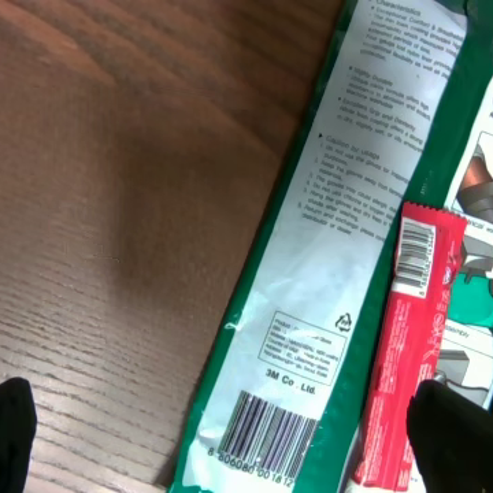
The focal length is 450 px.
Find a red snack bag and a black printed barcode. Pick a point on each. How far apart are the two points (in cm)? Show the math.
Red snack bag: at (432, 228), depth ≈ 19.6 cm
Black printed barcode: at (267, 436), depth ≈ 19.2 cm
Offset in the image plane ≈ 11.6 cm
Depth offset = 19.6 - 19.2 = 0.4 cm
Total distance = √(offset in the image plane² + depth offset²) = √(11.6² + 0.4²) = 11.6 cm
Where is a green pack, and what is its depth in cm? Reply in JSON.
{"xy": [456, 97], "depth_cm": 20.0}
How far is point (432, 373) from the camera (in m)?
0.195
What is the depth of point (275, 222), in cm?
19.4
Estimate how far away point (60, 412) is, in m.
0.193
